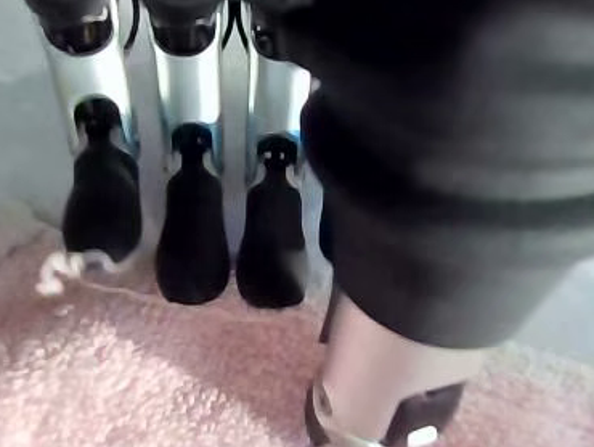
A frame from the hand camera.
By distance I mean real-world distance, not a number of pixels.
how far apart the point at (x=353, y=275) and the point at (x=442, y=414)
About 34 mm.
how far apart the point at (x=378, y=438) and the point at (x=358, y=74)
About 70 mm.
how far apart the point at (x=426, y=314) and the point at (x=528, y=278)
About 16 mm.
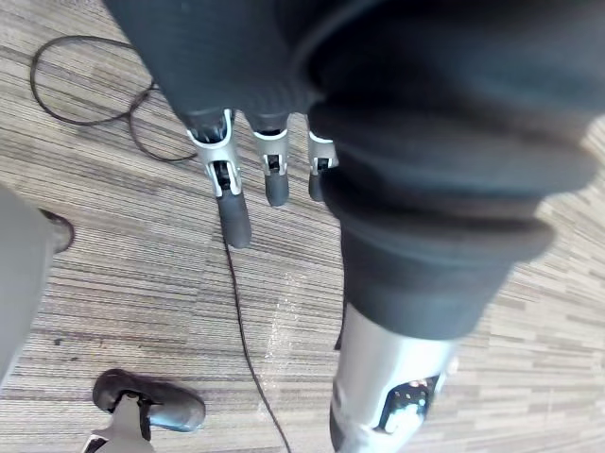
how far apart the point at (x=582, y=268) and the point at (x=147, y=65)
About 1709 mm.
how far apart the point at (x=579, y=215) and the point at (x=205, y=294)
About 1499 mm.
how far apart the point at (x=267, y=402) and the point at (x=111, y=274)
About 402 mm.
